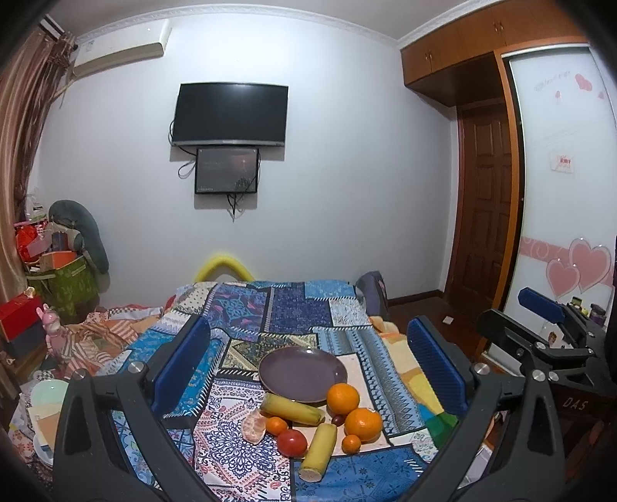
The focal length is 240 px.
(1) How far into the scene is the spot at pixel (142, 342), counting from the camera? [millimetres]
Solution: About 447 millimetres.
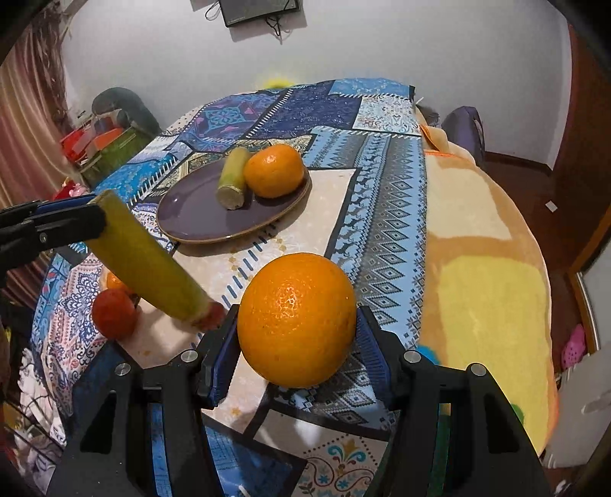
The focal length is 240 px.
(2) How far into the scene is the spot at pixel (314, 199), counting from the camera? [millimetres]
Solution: About 256 millimetres.
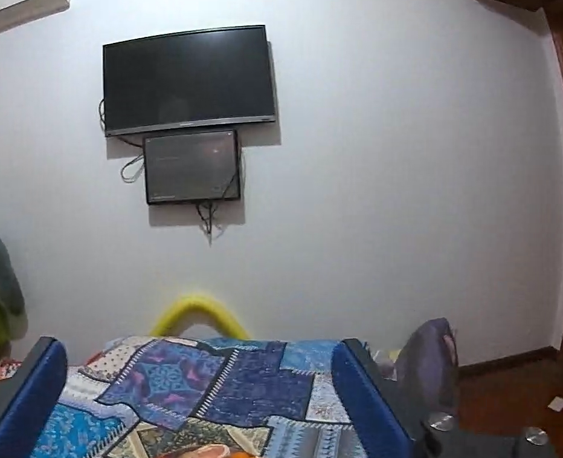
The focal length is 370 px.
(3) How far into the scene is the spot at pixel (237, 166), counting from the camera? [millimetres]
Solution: About 1489 millimetres.
